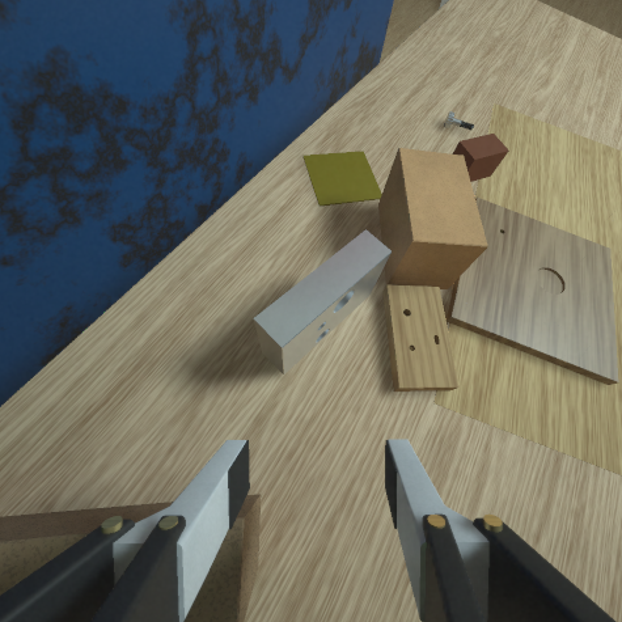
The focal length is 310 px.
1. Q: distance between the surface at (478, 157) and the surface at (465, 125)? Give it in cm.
10.6 cm.
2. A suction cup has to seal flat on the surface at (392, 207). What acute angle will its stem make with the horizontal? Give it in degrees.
0 degrees.
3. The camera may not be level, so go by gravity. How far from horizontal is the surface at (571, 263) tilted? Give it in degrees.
0 degrees.
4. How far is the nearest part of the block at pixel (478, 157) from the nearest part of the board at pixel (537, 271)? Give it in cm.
3.0 cm.
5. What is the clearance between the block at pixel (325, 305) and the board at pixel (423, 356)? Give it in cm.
1.4 cm.
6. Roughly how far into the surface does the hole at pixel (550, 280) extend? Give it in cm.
0.4 cm.
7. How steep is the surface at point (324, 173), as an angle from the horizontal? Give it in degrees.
0 degrees.
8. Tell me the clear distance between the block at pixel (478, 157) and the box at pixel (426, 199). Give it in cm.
6.1 cm.
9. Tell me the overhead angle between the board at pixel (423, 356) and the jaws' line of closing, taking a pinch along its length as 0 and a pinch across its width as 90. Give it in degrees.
88 degrees.
